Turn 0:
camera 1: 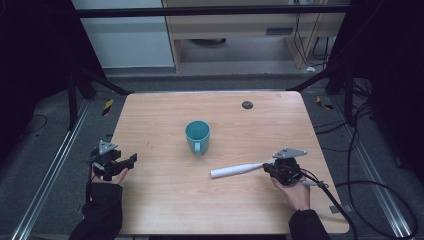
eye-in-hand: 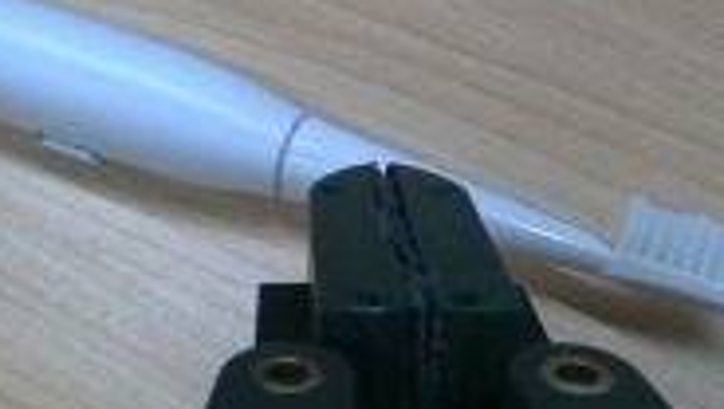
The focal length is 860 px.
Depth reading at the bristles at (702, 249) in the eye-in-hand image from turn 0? 145 mm from the camera.
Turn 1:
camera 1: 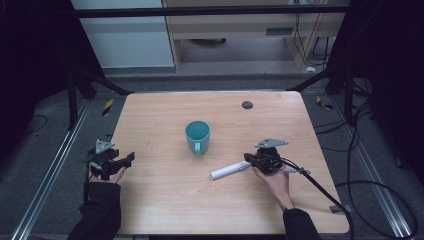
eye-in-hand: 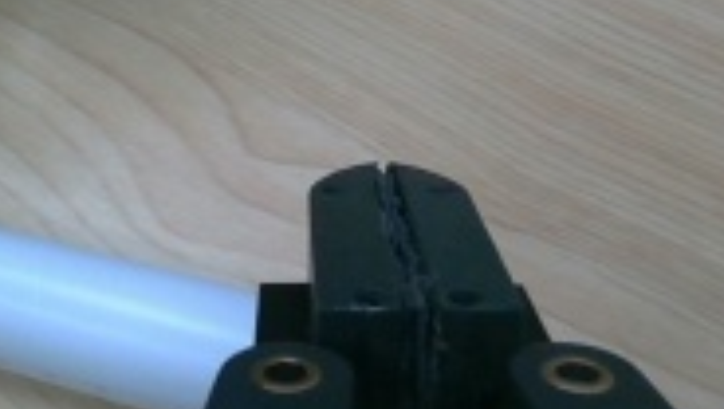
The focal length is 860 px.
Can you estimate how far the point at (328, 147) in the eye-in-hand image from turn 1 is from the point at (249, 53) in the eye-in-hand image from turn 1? ~35 mm
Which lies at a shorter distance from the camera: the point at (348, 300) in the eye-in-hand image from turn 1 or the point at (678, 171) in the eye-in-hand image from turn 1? The point at (348, 300) in the eye-in-hand image from turn 1, by the look of it.
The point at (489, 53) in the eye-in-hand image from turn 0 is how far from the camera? Around 180 mm.
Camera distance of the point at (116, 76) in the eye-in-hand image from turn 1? It's roughly 201 mm from the lens.
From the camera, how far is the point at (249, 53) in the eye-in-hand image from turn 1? 202 mm, roughly.
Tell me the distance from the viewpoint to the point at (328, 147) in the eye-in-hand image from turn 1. Roughly 185 mm.
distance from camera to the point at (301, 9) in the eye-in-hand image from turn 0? Maybe 185 mm.
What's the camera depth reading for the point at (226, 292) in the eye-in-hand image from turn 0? Depth: 156 mm.
